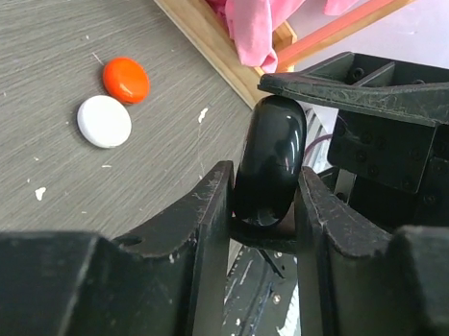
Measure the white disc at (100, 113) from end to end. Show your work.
True span ≈ 4.9 cm
Edge pixels: (91, 96), (116, 145)
Span in pixels = √((116 - 91)² + (145 - 96)²) = 55 px
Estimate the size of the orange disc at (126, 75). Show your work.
True span ≈ 4.7 cm
Edge pixels: (126, 58), (126, 103)
Span in pixels = 103 - 58 = 45 px
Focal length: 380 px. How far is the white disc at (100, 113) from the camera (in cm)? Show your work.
Depth = focal length · true span / span in pixels = 380 · 4.9 / 55 = 33.9 cm
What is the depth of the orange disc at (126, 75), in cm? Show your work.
Depth = focal length · true span / span in pixels = 380 · 4.7 / 45 = 39.7 cm
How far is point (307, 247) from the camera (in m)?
0.091
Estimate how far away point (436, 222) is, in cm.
17.4
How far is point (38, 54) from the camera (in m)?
0.325
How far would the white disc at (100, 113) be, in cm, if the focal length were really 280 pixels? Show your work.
Depth = focal length · true span / span in pixels = 280 · 4.9 / 55 = 24.9 cm
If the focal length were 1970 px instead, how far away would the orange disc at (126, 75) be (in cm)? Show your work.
Depth = focal length · true span / span in pixels = 1970 · 4.7 / 45 = 205.8 cm
